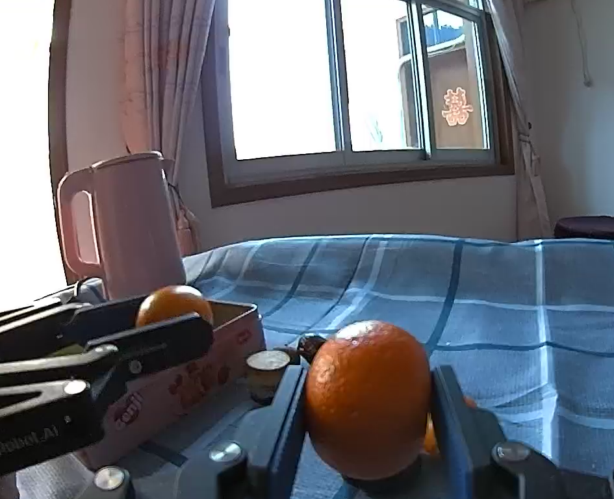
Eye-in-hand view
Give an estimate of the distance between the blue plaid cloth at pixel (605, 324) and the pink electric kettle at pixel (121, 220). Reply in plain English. Taking depth into account, the blue plaid cloth at pixel (605, 324) and the pink electric kettle at pixel (121, 220) are 24.9 in apart.
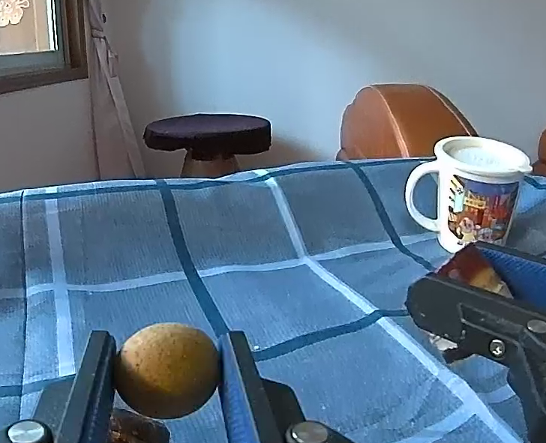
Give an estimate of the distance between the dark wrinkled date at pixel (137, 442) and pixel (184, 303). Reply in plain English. Taking depth into account, the dark wrinkled date at pixel (137, 442) and pixel (184, 303) are 6.3 in apart.
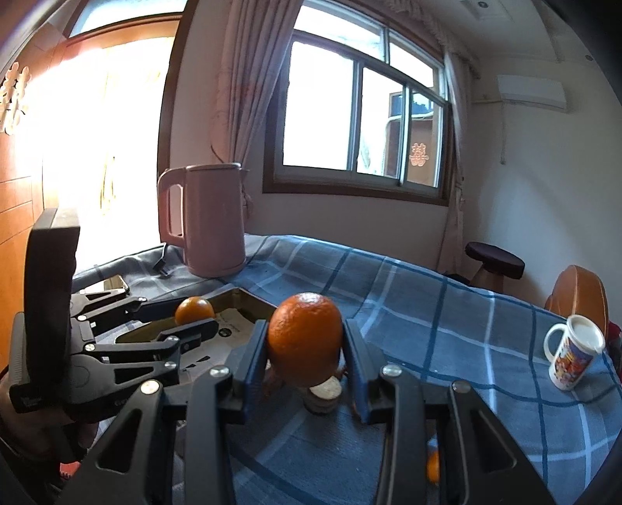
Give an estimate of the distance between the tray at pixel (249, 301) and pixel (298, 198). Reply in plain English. Taking depth into account, the tray at pixel (249, 301) and pixel (298, 198) are 42.5 in apart.
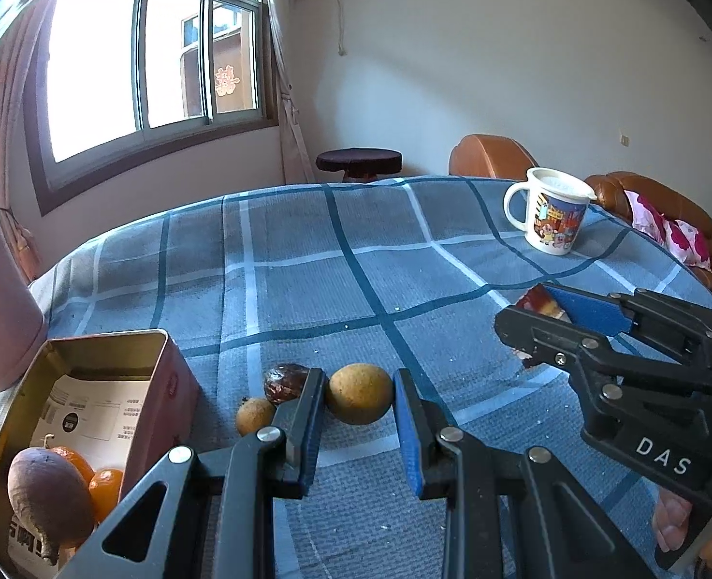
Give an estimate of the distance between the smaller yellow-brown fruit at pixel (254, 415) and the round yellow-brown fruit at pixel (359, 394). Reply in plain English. Taking depth into account, the smaller yellow-brown fruit at pixel (254, 415) and the round yellow-brown fruit at pixel (359, 394) are 2.8 in apart.
